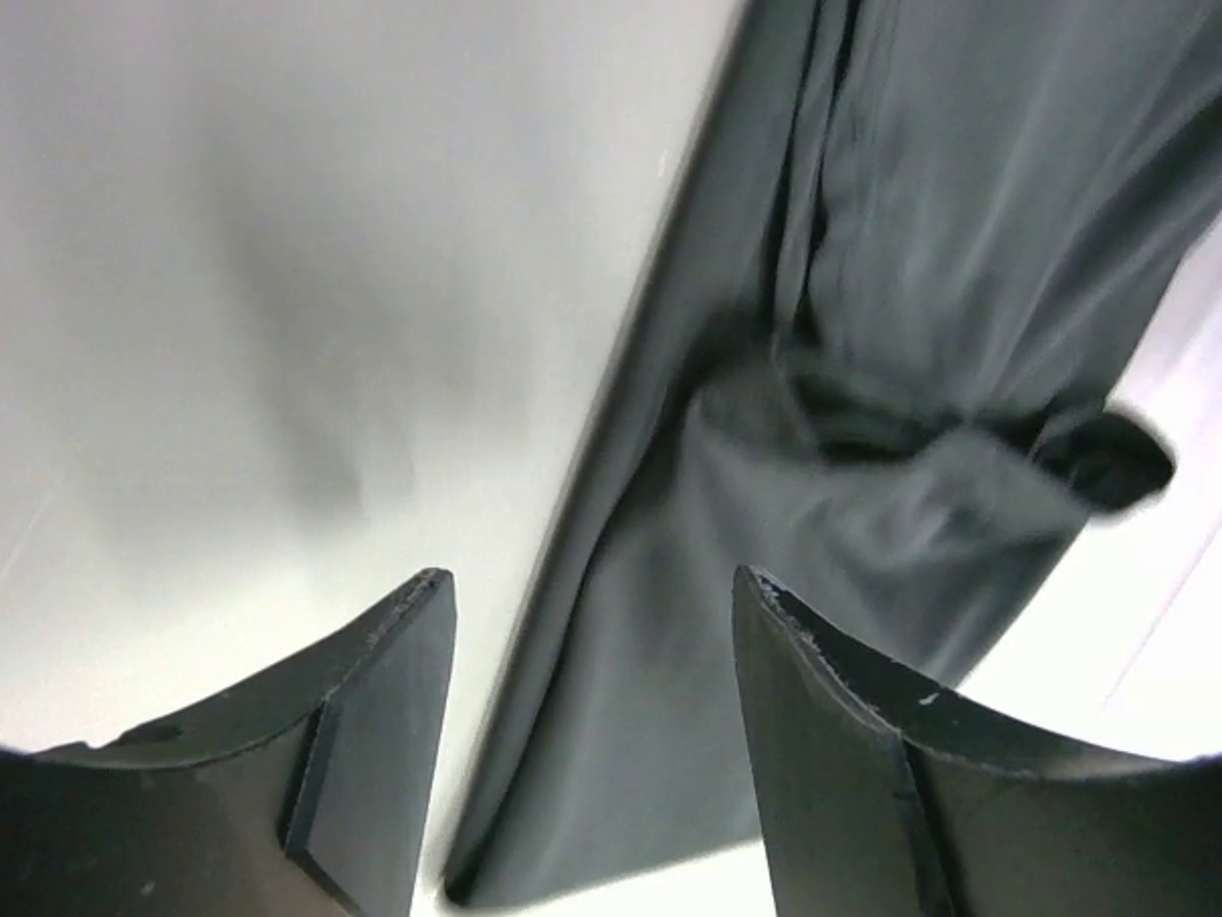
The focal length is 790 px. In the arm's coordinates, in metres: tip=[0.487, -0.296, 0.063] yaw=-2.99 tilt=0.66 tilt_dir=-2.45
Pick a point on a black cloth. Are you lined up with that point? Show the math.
Black cloth: pixel (873, 362)
Spot straight below the gripper: (502, 503)
Offset right in the picture ≈ 0.108 m
Offset up in the picture ≈ 0.011 m
Picture right, in the arm's axes = (cos(yaw), sin(yaw)) = (cos(-2.99), sin(-2.99)) = (-0.989, -0.151)
Picture up, in the arm's axes = (-sin(yaw), cos(yaw)) = (0.151, -0.989)
Move = offset right × picture right + offset up × picture up = 0.108 × (-0.989, -0.151) + 0.011 × (0.151, -0.989) = (-0.105, -0.027) m
Target = tip + move = (0.487, -0.296) + (-0.105, -0.027) = (0.382, -0.323) m
Distance to move = √((-0.105)² + (-0.027)²) = 0.108 m
Lined up (within 0.02 m)? 0.108 ≥ 0.02, so no
